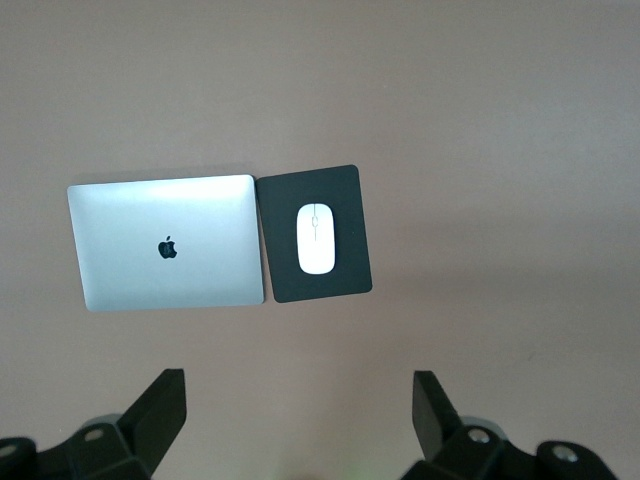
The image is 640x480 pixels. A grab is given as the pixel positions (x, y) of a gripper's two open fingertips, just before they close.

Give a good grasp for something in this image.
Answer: [[292, 238], [339, 236]]

